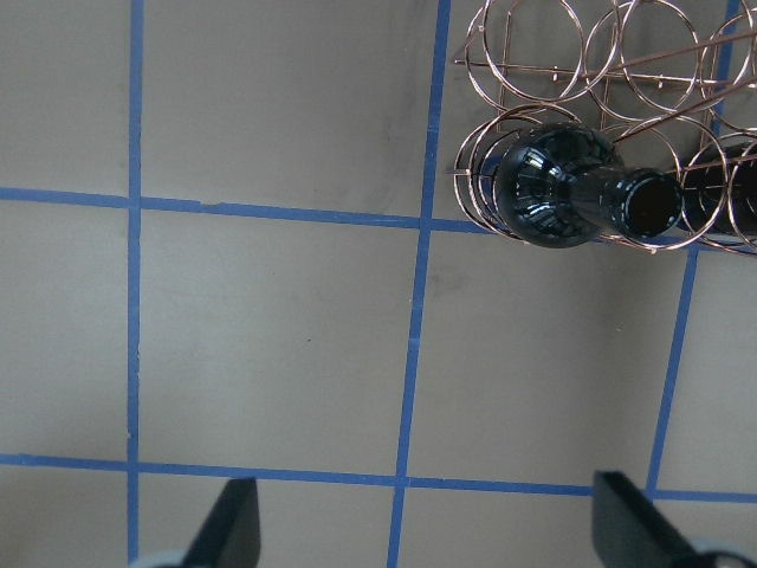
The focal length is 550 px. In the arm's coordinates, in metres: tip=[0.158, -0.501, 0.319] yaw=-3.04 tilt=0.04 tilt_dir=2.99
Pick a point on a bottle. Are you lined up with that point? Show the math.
Bottle: at (565, 189)
Going straight down, the gripper lands at: (382, 310)
Error right in the image: about 0.087 m
Error up in the image: about 0.091 m
Image right, in the arm's axes = (cos(yaw), sin(yaw)) = (cos(-3.04), sin(-3.04)) = (-0.995, -0.101)
Image up, in the arm's axes = (-sin(yaw), cos(yaw)) = (0.101, -0.995)
Move = error right * image right + error up * image up = 0.087 * (-0.995, -0.101) + 0.091 * (0.101, -0.995) = (-0.077, -0.099) m
Target = tip + move = (0.158, -0.501) + (-0.077, -0.099) = (0.081, -0.600) m
Distance to move = sqrt((-0.077)^2 + (-0.099)^2) = 0.125 m
Lined up (within 0.02 m)? 0.125 >= 0.02, so no
